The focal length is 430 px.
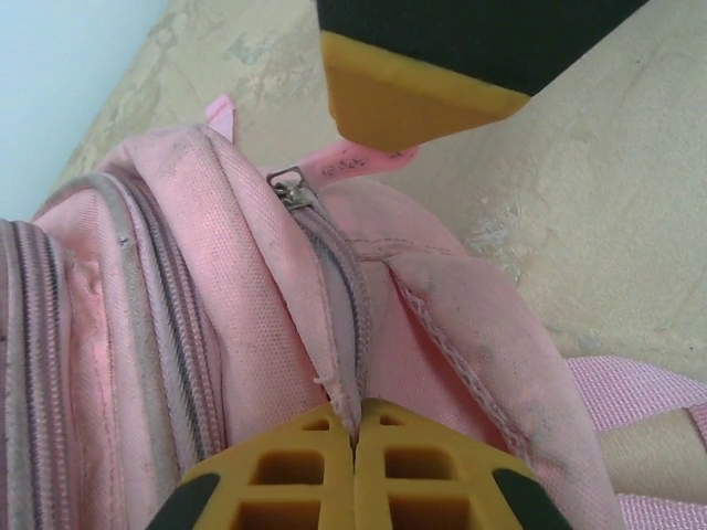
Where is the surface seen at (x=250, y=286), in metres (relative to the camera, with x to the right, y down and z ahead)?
(-0.022, 0.005, 0.096)

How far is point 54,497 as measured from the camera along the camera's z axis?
86 millimetres

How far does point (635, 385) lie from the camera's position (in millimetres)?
135

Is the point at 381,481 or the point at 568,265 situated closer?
the point at 381,481

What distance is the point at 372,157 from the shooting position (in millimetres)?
108

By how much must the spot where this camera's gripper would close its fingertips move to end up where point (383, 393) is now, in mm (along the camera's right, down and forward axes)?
(7, -4, 5)

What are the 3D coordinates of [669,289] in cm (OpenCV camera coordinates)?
(11.0, 0.9, 14.6)

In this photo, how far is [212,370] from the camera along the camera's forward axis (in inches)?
3.83

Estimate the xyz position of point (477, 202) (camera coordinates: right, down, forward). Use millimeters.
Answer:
(59, -27, 197)

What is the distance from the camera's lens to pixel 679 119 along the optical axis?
166mm

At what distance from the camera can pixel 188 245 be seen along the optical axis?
0.10m

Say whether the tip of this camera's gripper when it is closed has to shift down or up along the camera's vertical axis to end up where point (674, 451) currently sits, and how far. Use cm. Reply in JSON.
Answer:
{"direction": "down", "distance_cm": 2.3}

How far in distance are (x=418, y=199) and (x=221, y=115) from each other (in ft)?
0.67

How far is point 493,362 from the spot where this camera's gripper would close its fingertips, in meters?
0.03

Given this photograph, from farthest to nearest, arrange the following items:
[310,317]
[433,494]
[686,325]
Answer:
[686,325] → [310,317] → [433,494]

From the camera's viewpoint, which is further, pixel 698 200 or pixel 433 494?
pixel 698 200

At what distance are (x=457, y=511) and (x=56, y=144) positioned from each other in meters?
0.62

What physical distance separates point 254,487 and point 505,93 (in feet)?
0.23

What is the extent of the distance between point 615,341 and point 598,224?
4.6cm

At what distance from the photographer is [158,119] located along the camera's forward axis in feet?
1.30

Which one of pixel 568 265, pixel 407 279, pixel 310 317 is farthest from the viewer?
pixel 568 265

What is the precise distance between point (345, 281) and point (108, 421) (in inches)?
2.43

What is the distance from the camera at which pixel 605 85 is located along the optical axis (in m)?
0.19

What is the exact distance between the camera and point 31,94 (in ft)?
1.61

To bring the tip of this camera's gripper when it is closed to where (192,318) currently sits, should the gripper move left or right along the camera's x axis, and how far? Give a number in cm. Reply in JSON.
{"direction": "left", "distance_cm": 3.7}

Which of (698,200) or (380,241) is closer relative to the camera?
(380,241)

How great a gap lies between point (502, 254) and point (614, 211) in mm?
45
